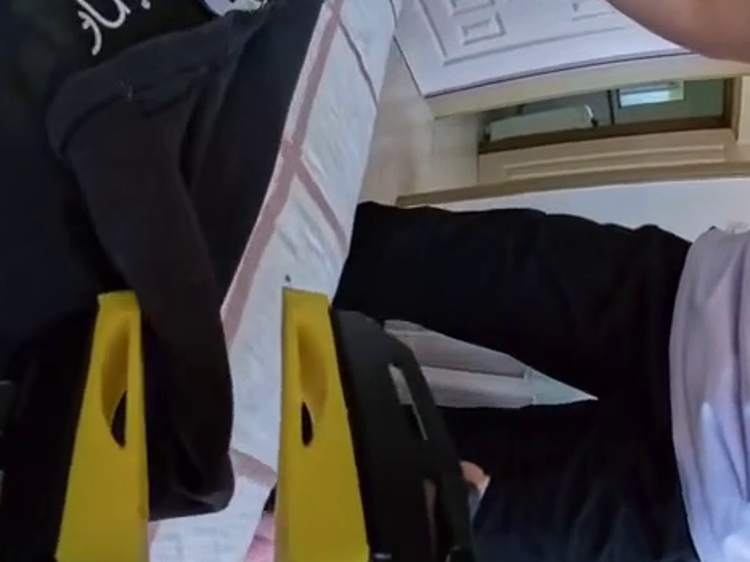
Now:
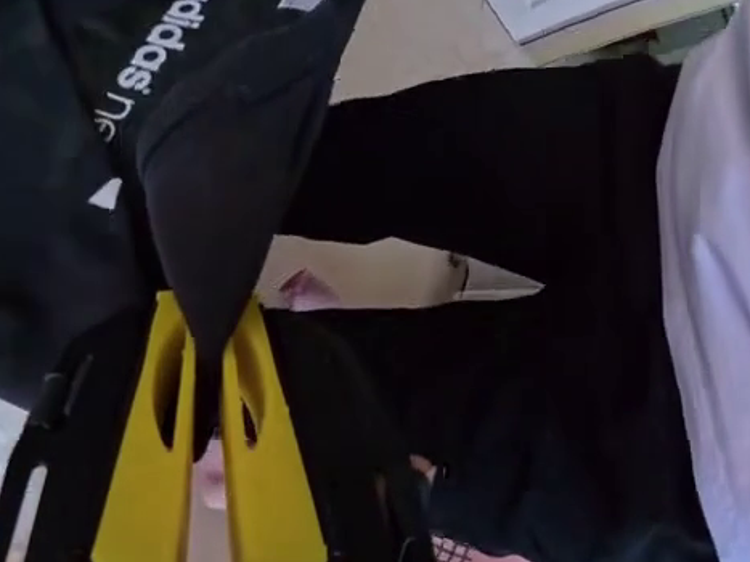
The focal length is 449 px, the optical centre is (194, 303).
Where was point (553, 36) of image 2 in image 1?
[458, 93]
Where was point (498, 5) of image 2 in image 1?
[412, 59]
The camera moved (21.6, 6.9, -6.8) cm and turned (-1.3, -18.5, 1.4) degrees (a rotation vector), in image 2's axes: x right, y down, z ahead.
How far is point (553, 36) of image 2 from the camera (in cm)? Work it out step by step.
Same point in image 1: (458, 93)
Lens distortion: too large to triangulate
Depth by eye ≈ 136.1 cm
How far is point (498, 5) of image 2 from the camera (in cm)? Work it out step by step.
Same point in image 1: (412, 59)
Lens distortion: too large to triangulate
Depth by eye ≈ 141.1 cm
